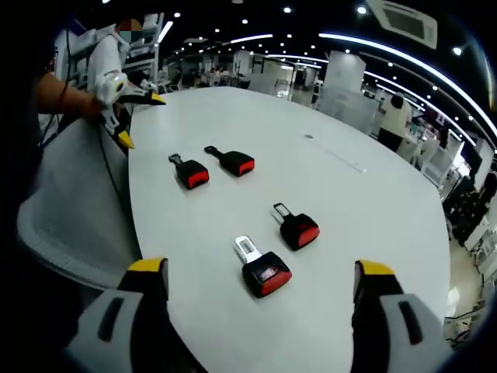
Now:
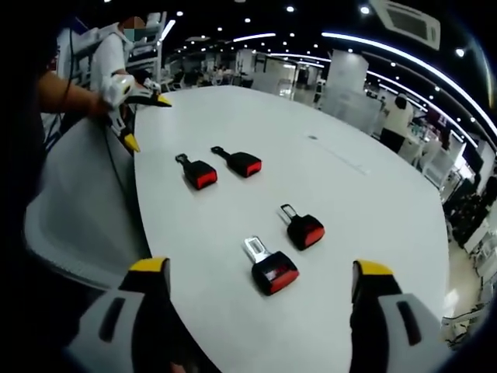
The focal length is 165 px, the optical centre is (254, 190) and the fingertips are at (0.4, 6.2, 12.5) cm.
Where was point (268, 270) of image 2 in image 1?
[259, 271]
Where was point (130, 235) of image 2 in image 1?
[124, 235]
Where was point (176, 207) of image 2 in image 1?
[168, 207]
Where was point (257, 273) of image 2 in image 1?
[247, 274]
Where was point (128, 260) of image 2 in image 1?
[125, 260]
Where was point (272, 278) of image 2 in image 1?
[264, 280]
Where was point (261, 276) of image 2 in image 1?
[251, 277]
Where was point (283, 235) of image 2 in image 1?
[276, 235]
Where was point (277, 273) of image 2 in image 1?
[269, 275]
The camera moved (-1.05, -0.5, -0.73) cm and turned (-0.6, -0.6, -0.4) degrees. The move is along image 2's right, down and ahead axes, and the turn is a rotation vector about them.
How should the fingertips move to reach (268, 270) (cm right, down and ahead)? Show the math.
Same point in image 1: (259, 271)
Lens distortion: small
With the camera's turn undone = (259, 271) rotated by (0.6, 0.6, 0.4) degrees = (260, 269)
Parallax in x = 260 - 268 = -8 px, too small to triangulate
Depth by eye ≈ 18.6 cm
Right of the camera ≈ 1.7 cm
Down from the camera ≈ 9.8 cm
From the fingertips = (right, down, depth) - fingertips = (1.7, 9.8, 18.6) - (0.4, 6.2, 12.5) = (1.3, 3.6, 6.1) cm
Between the fingers? no
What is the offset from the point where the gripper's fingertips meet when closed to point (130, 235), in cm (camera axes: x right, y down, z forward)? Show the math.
Same point in image 1: (124, 235)
Lens distortion: too large to triangulate
Depth by eye ≈ 21.1 cm
Right of the camera ≈ -21.0 cm
Down from the camera ≈ 7.5 cm
From the fingertips = (right, down, depth) - fingertips = (-21.0, 7.5, 21.1) - (0.4, 6.2, 12.5) = (-21.4, 1.3, 8.6) cm
Between the fingers? no
